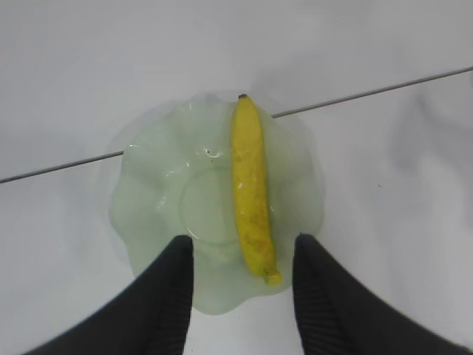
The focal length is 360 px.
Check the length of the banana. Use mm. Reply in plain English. It measures roughly 191 mm.
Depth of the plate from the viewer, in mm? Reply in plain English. Approximately 394 mm.
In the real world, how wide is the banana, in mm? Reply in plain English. 38 mm wide.
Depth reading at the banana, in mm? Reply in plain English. The depth is 388 mm.
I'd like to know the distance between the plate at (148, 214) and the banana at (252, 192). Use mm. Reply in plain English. Roughly 115 mm.
